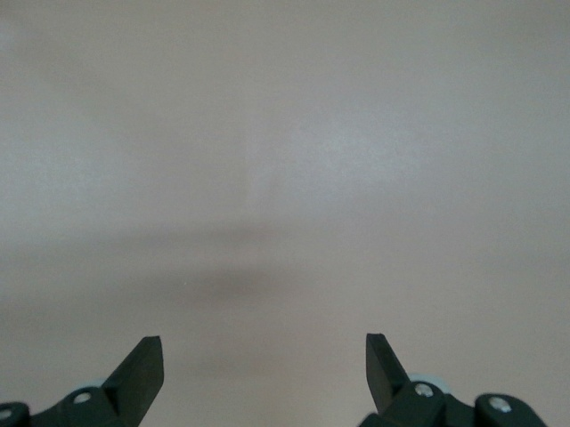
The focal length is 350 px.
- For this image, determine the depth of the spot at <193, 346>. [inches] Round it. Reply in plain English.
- From the viewpoint of this photo, the spot at <193, 346> is 24 in away.
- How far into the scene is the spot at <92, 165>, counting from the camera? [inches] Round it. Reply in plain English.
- The depth of the spot at <92, 165> is 23 in.
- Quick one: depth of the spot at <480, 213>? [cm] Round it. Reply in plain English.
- The camera is separated from the spot at <480, 213> by 56 cm.
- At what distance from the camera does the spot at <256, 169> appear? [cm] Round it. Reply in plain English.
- From the viewpoint of this photo, the spot at <256, 169> is 57 cm away.
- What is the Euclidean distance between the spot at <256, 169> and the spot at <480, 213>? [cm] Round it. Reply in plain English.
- distance from the spot at <256, 169> to the spot at <480, 213> is roughly 37 cm
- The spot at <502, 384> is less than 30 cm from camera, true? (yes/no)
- No.
